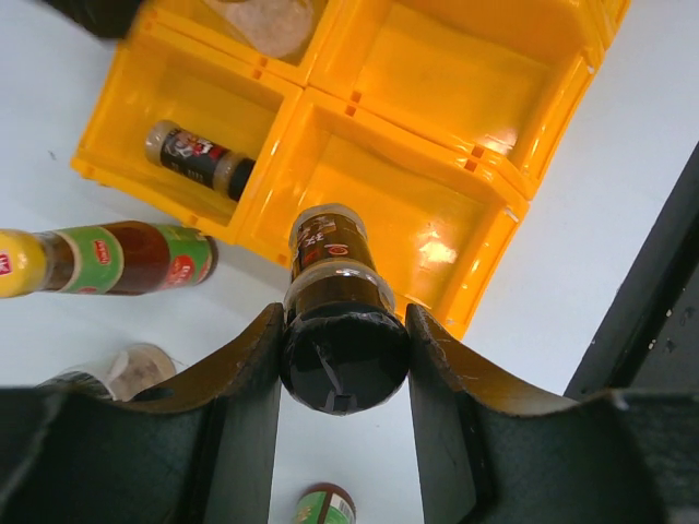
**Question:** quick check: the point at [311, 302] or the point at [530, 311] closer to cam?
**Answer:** The point at [311, 302].

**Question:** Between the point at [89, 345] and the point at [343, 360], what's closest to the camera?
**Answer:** The point at [343, 360].

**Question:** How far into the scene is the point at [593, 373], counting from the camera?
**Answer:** Approx. 36.1cm.

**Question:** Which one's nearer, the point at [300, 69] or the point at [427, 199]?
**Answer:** The point at [300, 69].

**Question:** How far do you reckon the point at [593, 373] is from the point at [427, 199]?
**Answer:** Approx. 20.6cm.

